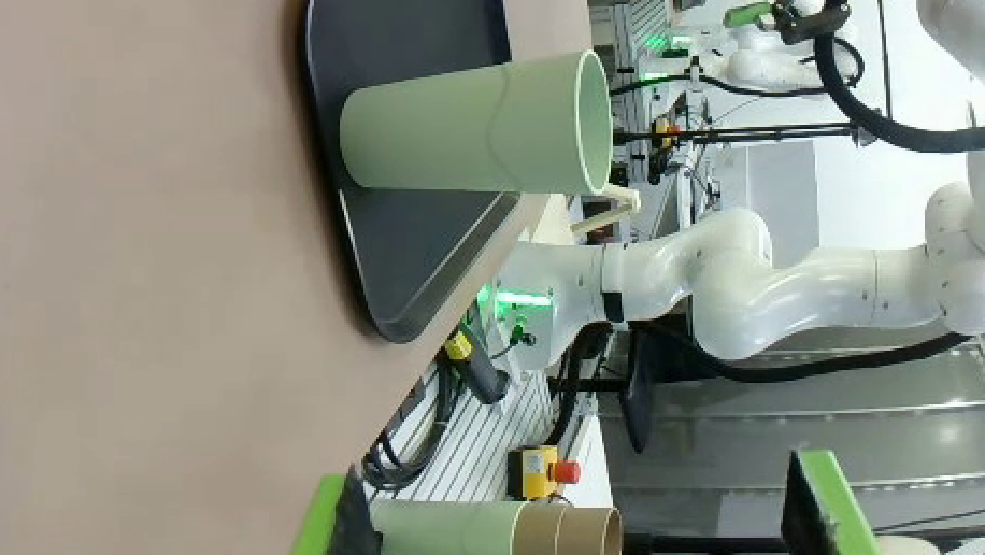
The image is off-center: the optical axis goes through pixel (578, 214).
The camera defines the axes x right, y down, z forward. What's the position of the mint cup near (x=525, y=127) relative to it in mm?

(-32, -46, 418)

